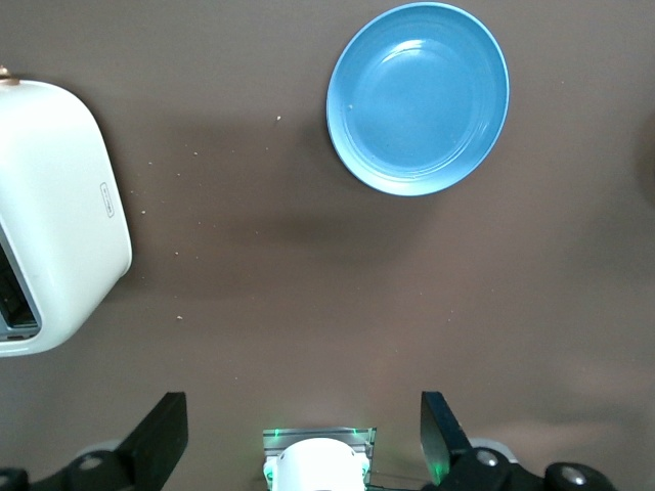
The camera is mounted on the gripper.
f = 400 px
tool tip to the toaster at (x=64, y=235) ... 29.7 cm
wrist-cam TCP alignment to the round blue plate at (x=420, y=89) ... right: 10.8 cm, then up: 21.4 cm
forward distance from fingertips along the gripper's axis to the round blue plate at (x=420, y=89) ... 29.0 cm
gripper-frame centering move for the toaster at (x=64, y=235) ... left: 22.4 cm, then up: 5.9 cm
